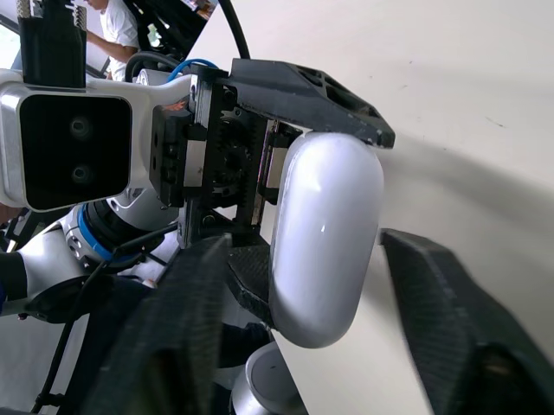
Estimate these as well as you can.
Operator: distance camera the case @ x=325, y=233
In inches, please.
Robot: 2.9 in.
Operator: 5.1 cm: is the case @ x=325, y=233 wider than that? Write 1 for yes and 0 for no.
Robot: 0
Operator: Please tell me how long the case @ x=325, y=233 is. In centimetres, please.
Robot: 5.1 cm.
